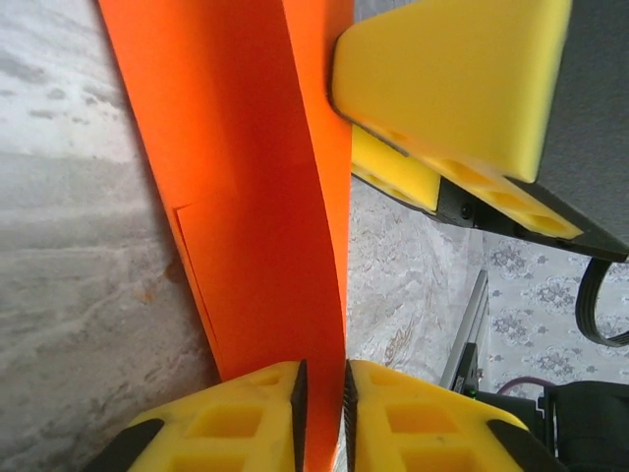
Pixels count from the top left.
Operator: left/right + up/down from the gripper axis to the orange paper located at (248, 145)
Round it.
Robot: left 2 centimetres, up 6 centimetres
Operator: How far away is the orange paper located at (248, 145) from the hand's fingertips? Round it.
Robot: 6 centimetres
